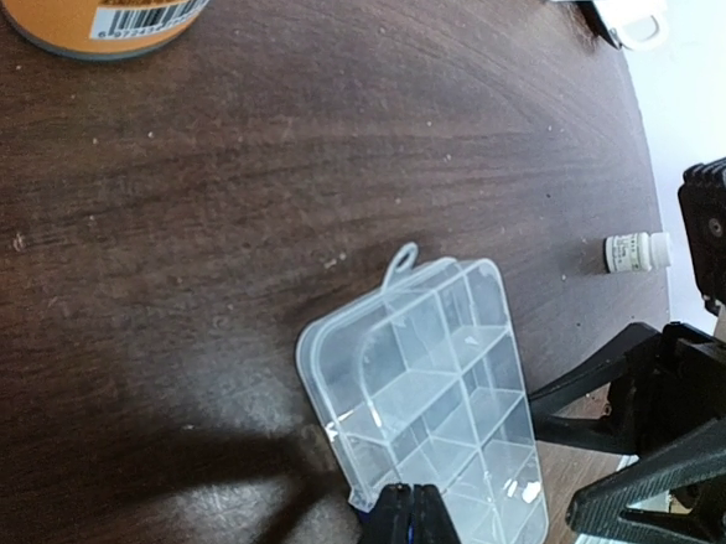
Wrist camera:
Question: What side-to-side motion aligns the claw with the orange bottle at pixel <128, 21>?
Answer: Looks like 5.0 centimetres left.

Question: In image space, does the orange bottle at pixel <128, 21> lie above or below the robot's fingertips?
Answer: In the image, the orange bottle at pixel <128, 21> is above the robot's fingertips.

